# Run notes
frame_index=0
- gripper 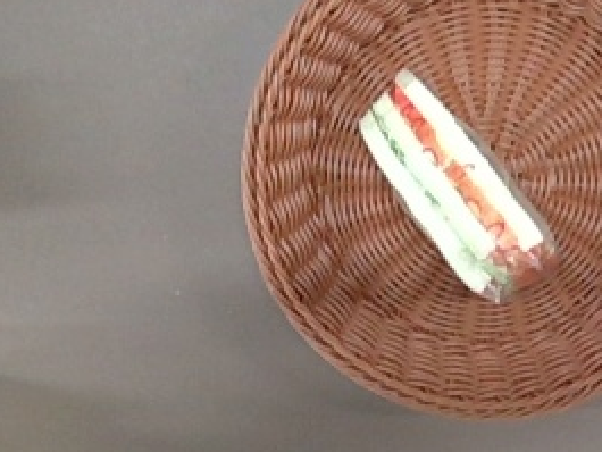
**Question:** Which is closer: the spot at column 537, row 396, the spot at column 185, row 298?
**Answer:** the spot at column 537, row 396

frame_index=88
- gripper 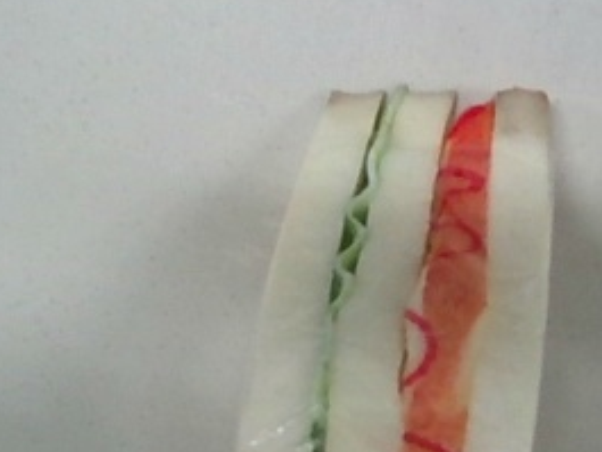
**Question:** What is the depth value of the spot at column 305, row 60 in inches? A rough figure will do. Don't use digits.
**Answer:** eight inches

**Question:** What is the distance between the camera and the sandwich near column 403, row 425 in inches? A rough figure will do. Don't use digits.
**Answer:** five inches

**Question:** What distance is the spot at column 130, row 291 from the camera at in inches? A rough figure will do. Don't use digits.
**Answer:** eight inches

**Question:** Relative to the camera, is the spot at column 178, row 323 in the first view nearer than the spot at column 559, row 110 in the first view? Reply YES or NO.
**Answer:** NO

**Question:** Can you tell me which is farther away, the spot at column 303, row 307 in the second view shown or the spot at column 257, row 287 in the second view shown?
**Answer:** the spot at column 257, row 287 in the second view shown

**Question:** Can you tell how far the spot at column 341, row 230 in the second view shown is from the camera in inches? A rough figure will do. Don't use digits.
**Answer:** six inches

